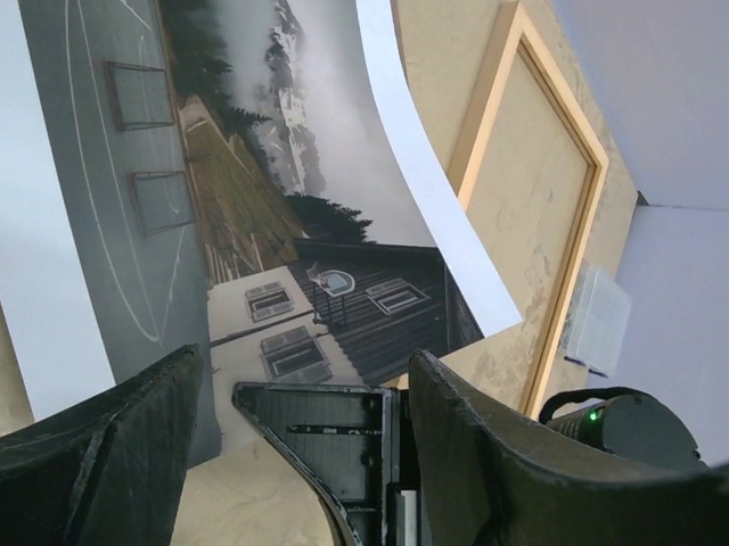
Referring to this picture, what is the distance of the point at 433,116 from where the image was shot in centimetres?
45.0

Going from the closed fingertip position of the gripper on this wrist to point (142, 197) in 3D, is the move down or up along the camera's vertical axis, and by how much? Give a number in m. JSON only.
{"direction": "up", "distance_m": 0.068}

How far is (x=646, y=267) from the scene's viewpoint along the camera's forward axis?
949 mm

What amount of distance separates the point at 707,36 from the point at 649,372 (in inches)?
21.46

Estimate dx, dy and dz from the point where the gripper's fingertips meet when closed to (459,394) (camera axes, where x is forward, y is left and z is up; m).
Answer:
(-0.041, -0.038, 0.000)

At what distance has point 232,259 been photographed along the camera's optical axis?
11.67 inches

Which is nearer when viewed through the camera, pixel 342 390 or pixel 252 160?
pixel 342 390

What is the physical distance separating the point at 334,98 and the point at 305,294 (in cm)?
14.6

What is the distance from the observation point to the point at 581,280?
28.19 inches

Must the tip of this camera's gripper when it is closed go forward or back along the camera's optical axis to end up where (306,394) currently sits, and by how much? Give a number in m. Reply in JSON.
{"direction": "forward", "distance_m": 0.112}

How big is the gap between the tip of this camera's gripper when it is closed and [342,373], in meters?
0.14

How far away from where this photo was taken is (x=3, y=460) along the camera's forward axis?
0.207 feet

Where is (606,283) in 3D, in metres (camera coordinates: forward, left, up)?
(0.748, -0.358, -0.016)

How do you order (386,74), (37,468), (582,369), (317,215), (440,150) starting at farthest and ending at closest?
(582,369)
(440,150)
(386,74)
(317,215)
(37,468)

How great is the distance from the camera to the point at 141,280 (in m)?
0.27

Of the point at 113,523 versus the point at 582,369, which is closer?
the point at 113,523

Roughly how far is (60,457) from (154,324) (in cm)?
22.2

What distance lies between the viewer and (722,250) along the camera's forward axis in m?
0.89

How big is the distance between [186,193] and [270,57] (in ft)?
0.35

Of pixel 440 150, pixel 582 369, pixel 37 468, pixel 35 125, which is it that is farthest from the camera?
pixel 582 369

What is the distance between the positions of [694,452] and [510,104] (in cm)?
41.3

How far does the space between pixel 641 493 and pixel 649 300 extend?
100.9 centimetres

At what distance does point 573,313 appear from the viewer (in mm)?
709

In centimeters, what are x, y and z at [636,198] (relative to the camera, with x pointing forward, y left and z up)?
(92.3, -49.4, 13.6)

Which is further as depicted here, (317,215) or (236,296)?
(317,215)

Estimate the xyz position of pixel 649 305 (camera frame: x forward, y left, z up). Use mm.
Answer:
(920, -517, -59)

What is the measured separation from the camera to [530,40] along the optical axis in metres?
0.52
